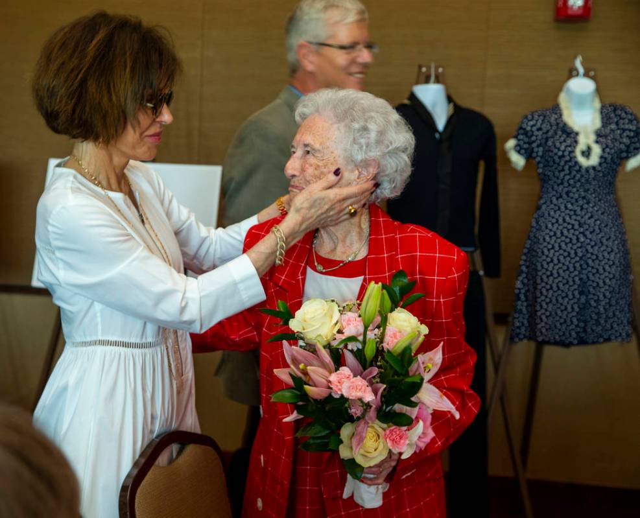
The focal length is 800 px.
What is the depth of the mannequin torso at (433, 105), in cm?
339.3
